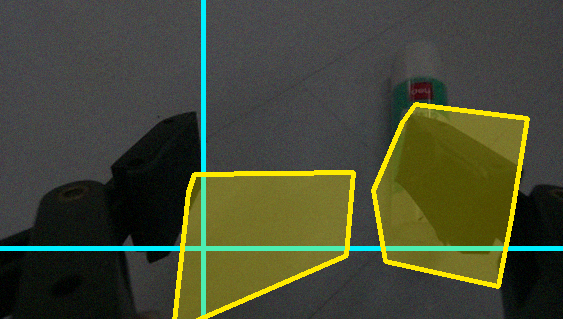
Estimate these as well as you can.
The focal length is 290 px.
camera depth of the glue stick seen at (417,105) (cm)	12.8
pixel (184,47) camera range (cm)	17.6
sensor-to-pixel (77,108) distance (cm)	15.3
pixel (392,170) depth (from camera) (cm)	13.3
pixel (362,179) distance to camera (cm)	13.7
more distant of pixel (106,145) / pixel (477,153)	pixel (106,145)
